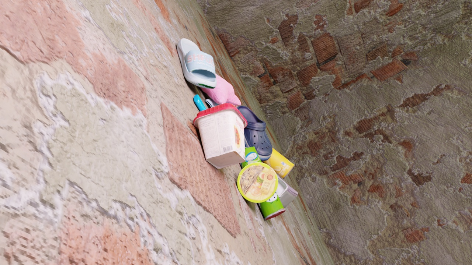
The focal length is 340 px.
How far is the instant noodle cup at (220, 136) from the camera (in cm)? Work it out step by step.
Opposite edges: (220, 104), (220, 168)
Real size across the view ≈ 15.5 cm
Size in the image = 168 − 104 = 64 px
Depth = focal length × real size ÷ size in the image = 340 × 15.5 ÷ 64 = 82.3 cm
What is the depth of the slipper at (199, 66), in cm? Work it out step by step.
Opposite edges: (191, 40), (202, 87)
Real size across the view ≈ 14.8 cm
Size in the image = √((202 − 191)² + (87 − 40)²) = 48 px
Depth = focal length × real size ÷ size in the image = 340 × 14.8 ÷ 48 = 104.8 cm
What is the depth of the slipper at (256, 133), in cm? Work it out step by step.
Opposite edges: (247, 107), (263, 161)
Real size across the view ≈ 20.4 cm
Size in the image = √((263 − 247)² + (161 − 107)²) = 56 px
Depth = focal length × real size ÷ size in the image = 340 × 20.4 ÷ 56 = 123.9 cm
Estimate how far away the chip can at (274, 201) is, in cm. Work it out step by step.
Opposite edges: (245, 147), (277, 215)
Real size across the view ≈ 24.2 cm
Size in the image = √((277 − 245)² + (215 − 147)²) = 75 px
Depth = focal length × real size ÷ size in the image = 340 × 24.2 ÷ 75 = 109.7 cm
